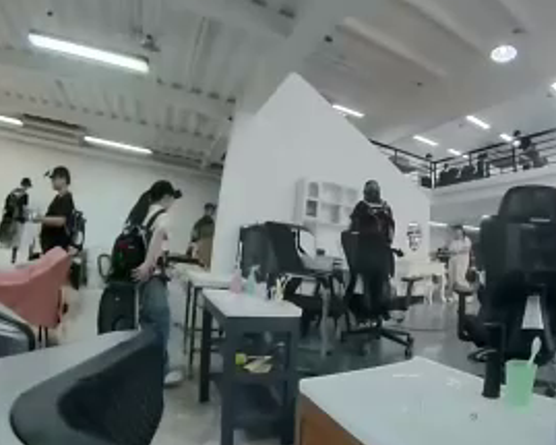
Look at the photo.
The depth at pixel (176, 23) is 2.63 m.
The depth at pixel (464, 174) is 7.08 m.
The depth at pixel (286, 50) is 2.49 m.
The depth at pixel (158, 114) is 4.98 m.
The depth at pixel (304, 114) is 4.85 m.
